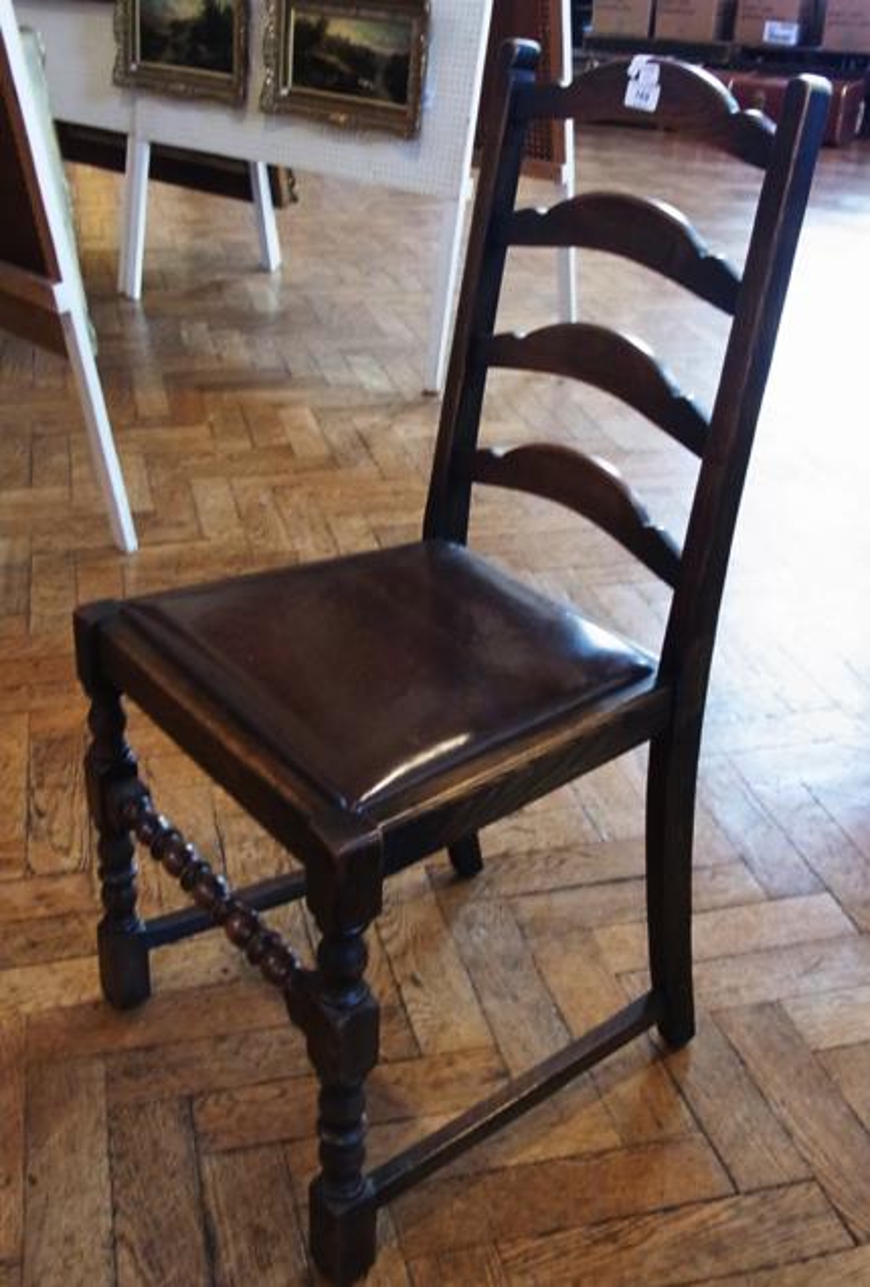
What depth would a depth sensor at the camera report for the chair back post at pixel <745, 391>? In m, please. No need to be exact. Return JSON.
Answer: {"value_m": 1.6}
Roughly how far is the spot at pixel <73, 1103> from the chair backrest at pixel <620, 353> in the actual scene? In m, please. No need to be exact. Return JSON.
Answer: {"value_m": 0.9}
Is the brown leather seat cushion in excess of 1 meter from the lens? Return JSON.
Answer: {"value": true}
